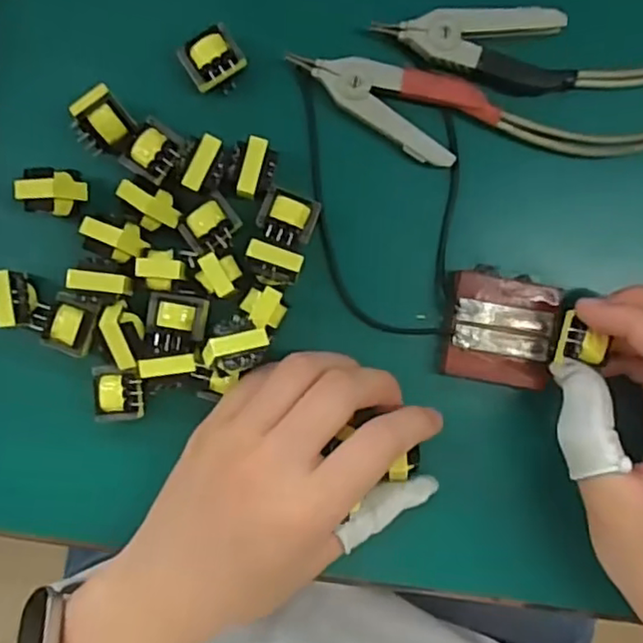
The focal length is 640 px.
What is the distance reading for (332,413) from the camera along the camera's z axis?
0.845 feet

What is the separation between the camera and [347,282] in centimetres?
30.5

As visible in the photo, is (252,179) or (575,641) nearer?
(252,179)

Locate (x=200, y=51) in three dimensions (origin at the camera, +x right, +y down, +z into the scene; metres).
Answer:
(-0.053, -0.119, 0.284)

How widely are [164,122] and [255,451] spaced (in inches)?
5.83

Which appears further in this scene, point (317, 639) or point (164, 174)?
point (317, 639)

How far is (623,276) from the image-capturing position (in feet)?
1.008

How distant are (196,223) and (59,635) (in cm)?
18.5

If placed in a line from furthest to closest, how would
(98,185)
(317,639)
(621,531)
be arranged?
(317,639) > (98,185) > (621,531)

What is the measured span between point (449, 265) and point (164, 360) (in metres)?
0.138

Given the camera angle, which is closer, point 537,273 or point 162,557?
point 162,557

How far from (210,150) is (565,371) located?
0.592 feet

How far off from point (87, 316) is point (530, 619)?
0.342m

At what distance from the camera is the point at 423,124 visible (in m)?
0.298

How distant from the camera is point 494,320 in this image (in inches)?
11.55

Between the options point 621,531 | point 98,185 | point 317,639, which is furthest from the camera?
point 317,639

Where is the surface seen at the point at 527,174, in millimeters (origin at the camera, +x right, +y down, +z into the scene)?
(98, -70, 307)

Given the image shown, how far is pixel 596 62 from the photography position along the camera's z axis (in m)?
0.432

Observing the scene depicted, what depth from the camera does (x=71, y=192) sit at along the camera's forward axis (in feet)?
0.924

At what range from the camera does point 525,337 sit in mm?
294

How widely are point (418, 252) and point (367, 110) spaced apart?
6.9 cm

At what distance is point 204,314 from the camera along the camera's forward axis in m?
0.291

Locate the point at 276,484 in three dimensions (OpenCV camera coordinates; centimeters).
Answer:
(-1.7, 6.2, 24.7)
